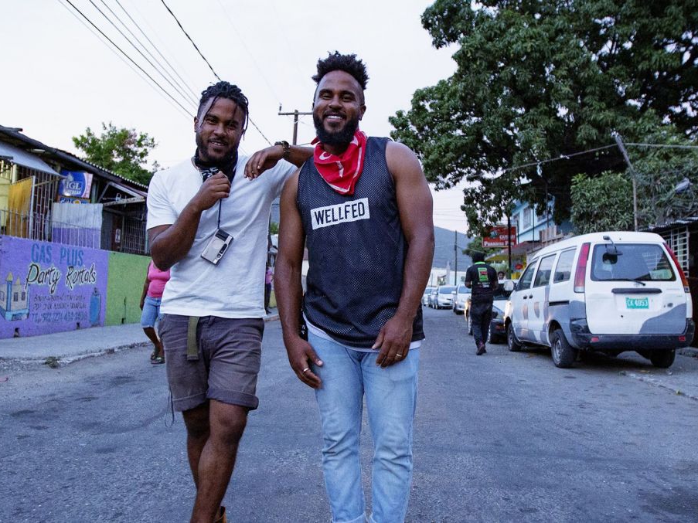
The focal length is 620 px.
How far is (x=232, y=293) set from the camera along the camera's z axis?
2419mm

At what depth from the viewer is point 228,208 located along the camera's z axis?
2.48 metres

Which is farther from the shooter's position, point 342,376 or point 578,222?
point 578,222

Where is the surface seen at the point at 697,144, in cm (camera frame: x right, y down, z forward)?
(876, -294, 1614)

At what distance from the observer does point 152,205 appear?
2.52m

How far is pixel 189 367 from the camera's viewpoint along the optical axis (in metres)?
2.39

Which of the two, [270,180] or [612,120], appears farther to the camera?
[612,120]

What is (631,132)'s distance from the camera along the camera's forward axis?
1868 centimetres

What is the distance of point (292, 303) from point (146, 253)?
18.0 metres

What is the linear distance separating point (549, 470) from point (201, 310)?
2.58 m

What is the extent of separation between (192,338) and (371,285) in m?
0.74

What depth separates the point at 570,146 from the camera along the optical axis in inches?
829

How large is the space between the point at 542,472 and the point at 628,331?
15.8ft

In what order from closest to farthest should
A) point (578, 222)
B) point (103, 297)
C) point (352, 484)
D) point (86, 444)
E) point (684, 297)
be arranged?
point (352, 484) → point (86, 444) → point (684, 297) → point (103, 297) → point (578, 222)

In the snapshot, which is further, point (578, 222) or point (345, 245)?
point (578, 222)

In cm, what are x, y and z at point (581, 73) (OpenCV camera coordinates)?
(703, -572, 1919)

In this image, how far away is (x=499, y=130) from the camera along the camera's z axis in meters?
20.7

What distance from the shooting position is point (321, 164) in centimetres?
232

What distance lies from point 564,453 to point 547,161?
17204 millimetres

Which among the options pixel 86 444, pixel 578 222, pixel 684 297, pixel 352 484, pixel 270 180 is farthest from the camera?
pixel 578 222

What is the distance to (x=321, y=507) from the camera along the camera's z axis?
3.07 metres

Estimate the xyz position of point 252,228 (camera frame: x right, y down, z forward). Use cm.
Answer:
(-40, -14, 254)

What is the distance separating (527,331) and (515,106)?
1221 centimetres
